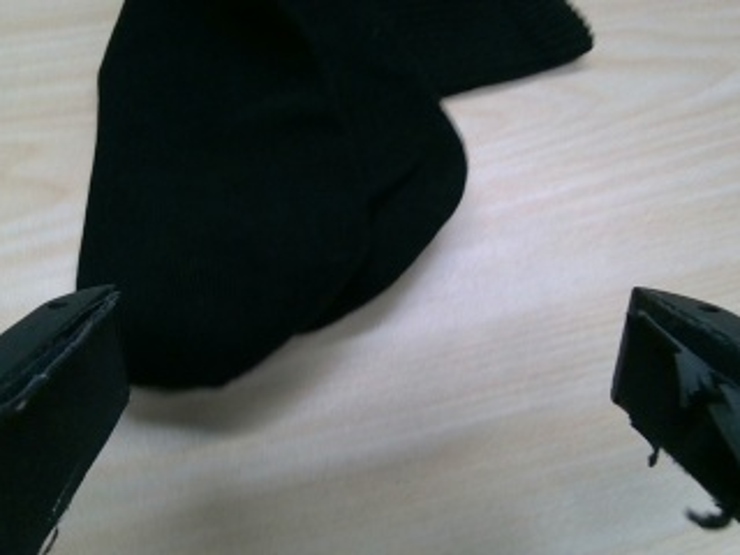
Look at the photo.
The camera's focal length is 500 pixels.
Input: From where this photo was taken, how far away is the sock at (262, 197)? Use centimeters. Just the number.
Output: 15.0
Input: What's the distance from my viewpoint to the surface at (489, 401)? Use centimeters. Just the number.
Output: 13.2
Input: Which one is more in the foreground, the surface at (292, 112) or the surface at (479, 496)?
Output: surface at (479, 496)
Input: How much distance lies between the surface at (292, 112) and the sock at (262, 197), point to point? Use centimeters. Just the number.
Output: 3.5
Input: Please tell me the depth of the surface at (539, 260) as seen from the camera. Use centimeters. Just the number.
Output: 15.3
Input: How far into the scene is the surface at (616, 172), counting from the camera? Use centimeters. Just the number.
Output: 17.2
